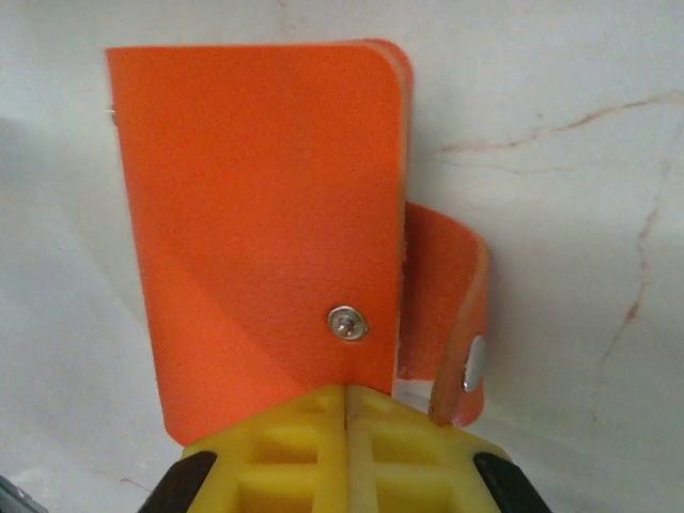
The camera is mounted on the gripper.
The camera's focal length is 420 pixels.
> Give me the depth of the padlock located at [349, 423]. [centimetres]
I don't see a padlock.
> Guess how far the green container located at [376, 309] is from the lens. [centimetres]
I can't spot any green container.
